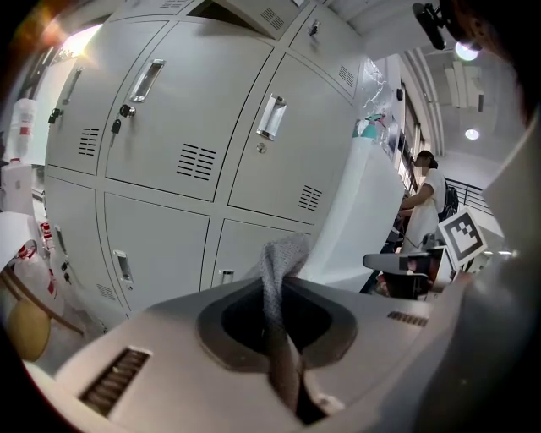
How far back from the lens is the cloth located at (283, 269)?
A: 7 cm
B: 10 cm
B
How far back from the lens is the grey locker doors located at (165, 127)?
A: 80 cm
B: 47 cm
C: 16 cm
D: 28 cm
C
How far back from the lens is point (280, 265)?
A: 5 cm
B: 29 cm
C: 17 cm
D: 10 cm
D
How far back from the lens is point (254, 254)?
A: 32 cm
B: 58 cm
A
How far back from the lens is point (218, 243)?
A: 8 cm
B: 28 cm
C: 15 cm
B
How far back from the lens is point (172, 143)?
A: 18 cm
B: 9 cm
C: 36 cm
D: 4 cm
A
